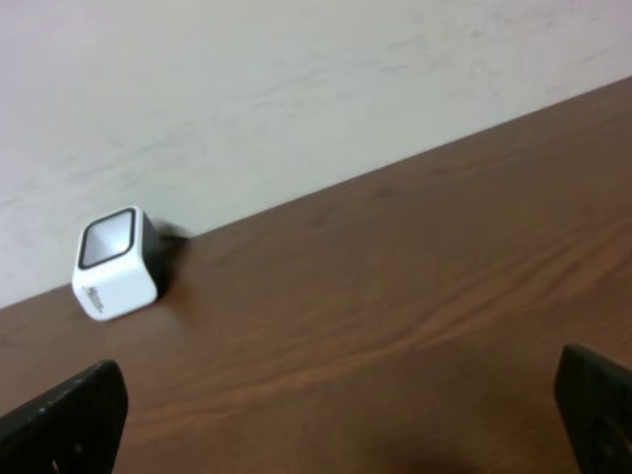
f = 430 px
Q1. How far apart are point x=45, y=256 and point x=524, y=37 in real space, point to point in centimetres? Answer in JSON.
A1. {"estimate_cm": 72.9}

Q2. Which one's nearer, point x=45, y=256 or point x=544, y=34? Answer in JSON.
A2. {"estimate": "point x=544, y=34"}

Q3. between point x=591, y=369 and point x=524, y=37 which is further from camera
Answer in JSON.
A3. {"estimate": "point x=524, y=37"}

